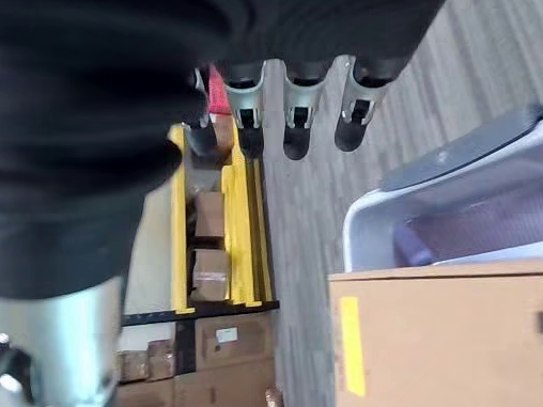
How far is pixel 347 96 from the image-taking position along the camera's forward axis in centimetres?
14.9

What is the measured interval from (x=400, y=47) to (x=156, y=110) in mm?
71

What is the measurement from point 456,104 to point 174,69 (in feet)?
3.648

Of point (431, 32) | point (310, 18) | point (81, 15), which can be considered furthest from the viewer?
point (431, 32)

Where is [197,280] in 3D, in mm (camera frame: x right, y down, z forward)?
(-410, 424, 1811)

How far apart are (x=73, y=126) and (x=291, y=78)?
0.306 feet

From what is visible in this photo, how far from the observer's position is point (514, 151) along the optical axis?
353 millimetres

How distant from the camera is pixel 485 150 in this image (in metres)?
0.372

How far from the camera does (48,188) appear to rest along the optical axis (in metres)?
0.058

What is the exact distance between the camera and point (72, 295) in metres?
0.070

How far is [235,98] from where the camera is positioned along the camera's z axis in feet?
0.437

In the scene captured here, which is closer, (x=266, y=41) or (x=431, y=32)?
(x=266, y=41)

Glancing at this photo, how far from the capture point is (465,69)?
0.983 metres

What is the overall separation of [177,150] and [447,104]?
1.128 m

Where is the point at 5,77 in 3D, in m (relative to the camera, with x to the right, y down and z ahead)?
(-0.041, -0.019, 0.050)

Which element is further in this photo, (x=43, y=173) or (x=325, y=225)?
(x=325, y=225)

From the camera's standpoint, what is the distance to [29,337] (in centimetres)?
7.2

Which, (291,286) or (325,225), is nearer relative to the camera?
(325,225)

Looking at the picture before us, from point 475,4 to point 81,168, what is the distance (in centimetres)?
120.3

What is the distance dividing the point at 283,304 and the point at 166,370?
2.358 ft

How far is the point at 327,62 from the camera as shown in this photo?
0.113 m

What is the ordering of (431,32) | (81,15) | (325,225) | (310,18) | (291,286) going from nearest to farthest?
(81,15), (310,18), (431,32), (325,225), (291,286)

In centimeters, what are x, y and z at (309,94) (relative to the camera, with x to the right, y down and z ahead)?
(1.5, -4.5, 14.2)
